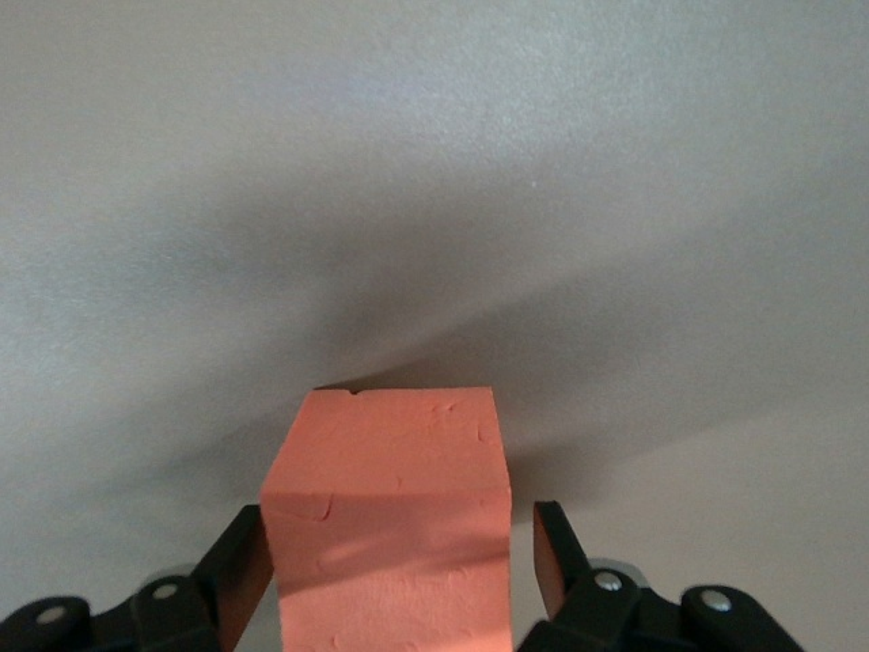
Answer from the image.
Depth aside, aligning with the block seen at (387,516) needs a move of 0.0 in left and 0.9 in up.
